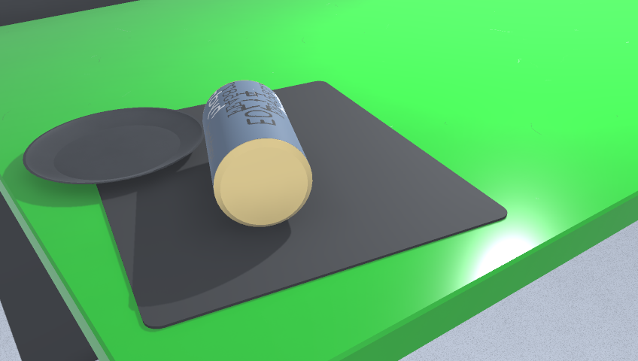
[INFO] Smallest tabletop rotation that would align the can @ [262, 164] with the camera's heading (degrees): 11°
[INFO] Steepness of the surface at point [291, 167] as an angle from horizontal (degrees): 90°
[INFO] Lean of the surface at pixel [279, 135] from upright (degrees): 64°
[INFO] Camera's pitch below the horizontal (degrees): 29°
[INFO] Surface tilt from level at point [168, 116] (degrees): 25°
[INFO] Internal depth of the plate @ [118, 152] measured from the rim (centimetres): 0.9 centimeters
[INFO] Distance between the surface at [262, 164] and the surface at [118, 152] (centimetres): 19.3 centimeters
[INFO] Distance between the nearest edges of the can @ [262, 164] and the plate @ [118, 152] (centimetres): 1.4 centimeters
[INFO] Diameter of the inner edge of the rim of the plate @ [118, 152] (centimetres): 14.6 centimeters
